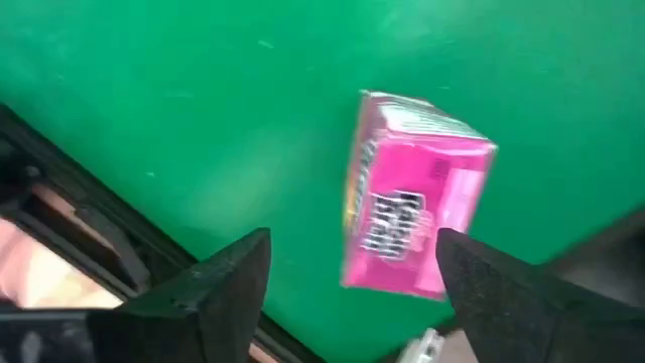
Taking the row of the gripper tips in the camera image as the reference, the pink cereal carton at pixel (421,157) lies above it.
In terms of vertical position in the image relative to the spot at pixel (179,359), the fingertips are further up.
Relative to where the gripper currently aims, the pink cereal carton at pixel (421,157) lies 24 mm to the right and 25 mm up.
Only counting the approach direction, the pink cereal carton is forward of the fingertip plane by 15 mm.
